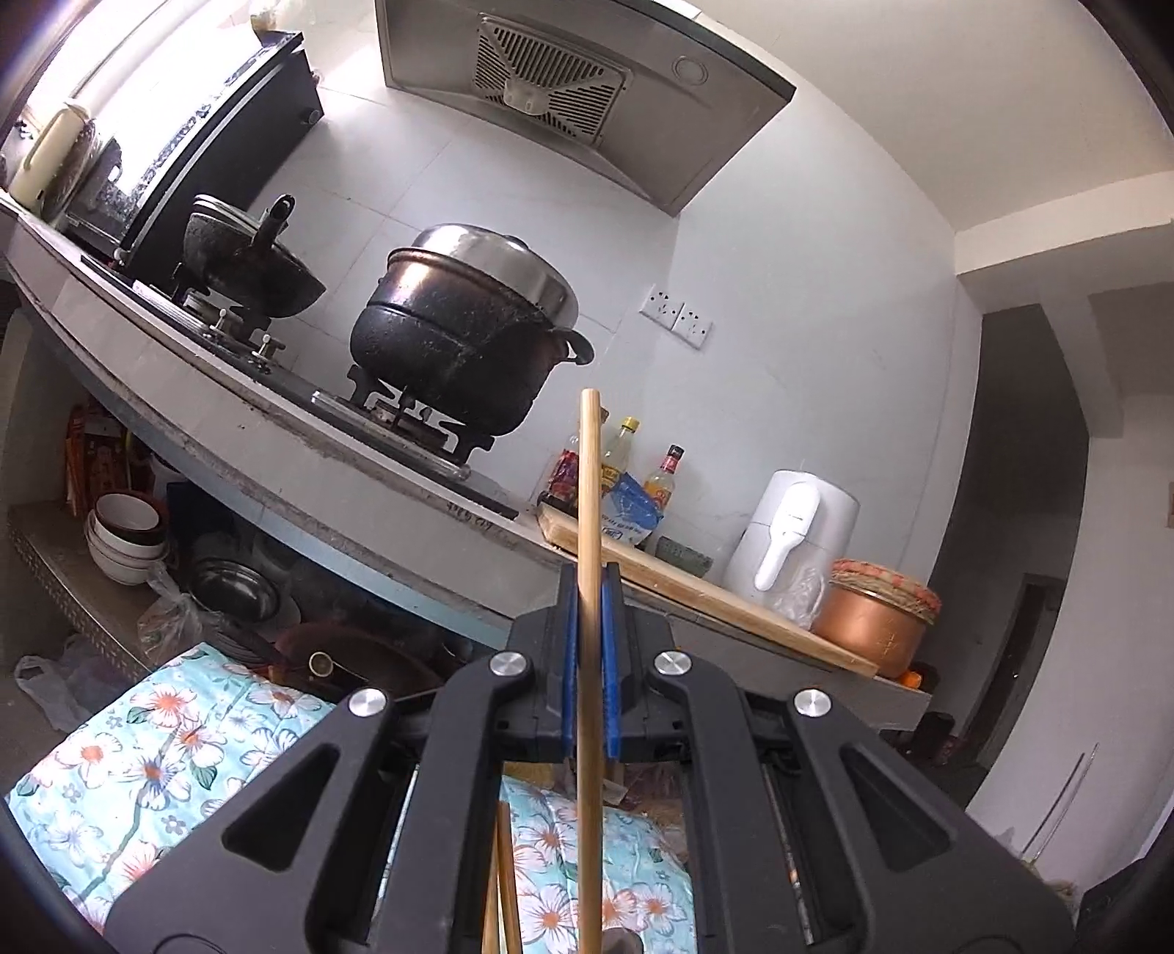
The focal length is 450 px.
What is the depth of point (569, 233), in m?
0.947
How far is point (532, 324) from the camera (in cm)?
51.3
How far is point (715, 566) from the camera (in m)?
1.030
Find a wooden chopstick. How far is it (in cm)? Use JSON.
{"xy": [588, 478], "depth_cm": 14.2}
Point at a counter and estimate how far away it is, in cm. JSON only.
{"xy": [308, 461], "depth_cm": 30.9}
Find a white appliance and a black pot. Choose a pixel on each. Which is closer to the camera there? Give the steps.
White appliance: pixel (795, 531), depth ≈ 77.8 cm
Black pot: pixel (469, 330), depth ≈ 47.4 cm
Depths: 47.4 < 77.8
Closer to the camera: black pot
